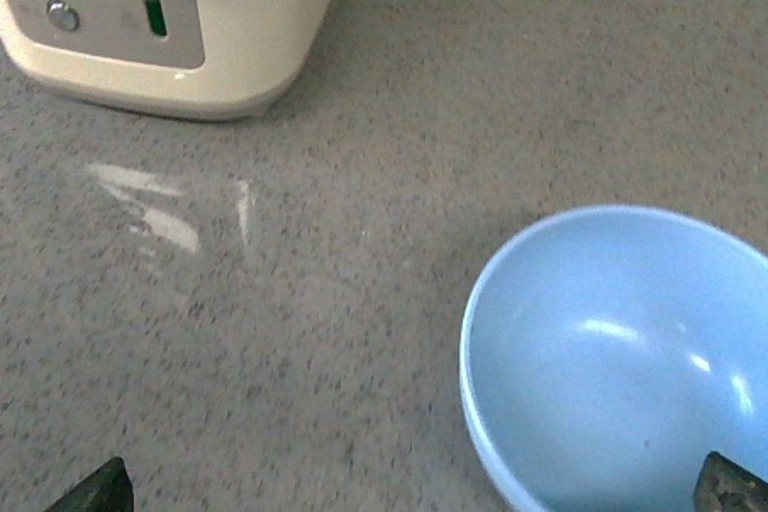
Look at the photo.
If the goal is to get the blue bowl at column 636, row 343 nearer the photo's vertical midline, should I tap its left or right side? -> Right
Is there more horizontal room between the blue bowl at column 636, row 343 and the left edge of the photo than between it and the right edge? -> Yes
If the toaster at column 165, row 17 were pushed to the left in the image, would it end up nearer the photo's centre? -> No
